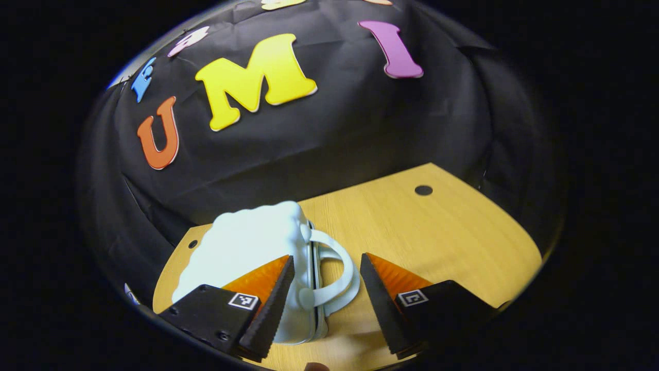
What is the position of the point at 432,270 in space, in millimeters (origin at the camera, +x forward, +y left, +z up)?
(215, -187, -170)

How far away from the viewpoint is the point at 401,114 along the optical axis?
1.243 ft

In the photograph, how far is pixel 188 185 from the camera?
1.380ft

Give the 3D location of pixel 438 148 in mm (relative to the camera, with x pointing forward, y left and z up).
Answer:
(451, -375, 150)

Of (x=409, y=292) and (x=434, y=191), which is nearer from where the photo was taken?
(x=409, y=292)

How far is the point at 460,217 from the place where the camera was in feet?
0.93

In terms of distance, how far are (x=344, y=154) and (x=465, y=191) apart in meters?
0.37

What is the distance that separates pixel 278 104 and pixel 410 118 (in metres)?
0.36

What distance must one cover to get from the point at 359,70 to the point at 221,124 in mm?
397

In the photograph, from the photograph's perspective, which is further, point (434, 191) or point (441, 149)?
point (441, 149)

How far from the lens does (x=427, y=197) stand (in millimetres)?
375

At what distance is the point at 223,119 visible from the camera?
0.34 metres

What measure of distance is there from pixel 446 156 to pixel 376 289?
1.912ft

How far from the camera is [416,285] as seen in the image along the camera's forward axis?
0.08 metres

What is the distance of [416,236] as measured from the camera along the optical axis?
0.29 m

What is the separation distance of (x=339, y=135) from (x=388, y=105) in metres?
0.17

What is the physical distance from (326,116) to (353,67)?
174 mm

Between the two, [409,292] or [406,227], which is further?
[406,227]

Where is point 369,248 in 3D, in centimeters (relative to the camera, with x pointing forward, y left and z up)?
(30.1, -8.3, -14.0)

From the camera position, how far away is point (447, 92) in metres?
0.34

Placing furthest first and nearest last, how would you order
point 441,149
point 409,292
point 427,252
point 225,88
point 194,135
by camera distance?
point 441,149 > point 194,135 > point 225,88 > point 427,252 > point 409,292

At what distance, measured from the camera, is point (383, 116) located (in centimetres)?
38.0

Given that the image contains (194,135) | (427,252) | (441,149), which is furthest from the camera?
(441,149)
